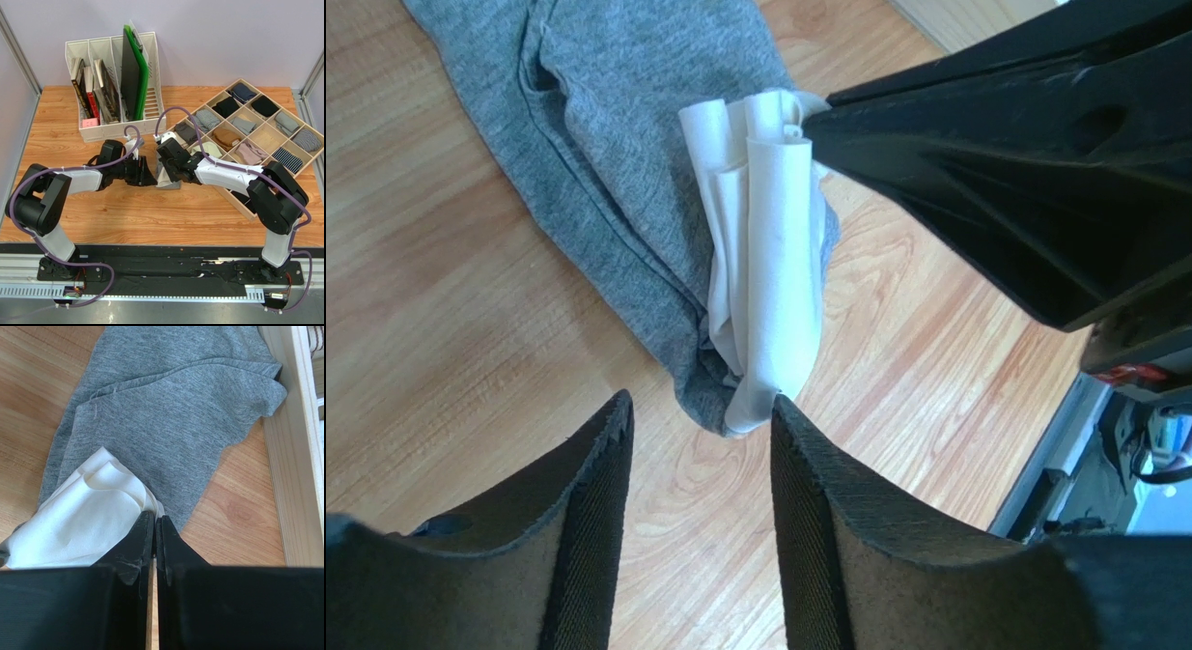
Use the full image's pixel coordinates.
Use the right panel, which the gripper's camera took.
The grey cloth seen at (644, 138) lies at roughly 0.15 m from the camera.
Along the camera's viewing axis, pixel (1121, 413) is 0.43 m out.
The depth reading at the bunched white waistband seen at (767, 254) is 0.15 m.
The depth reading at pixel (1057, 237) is 0.14 m.
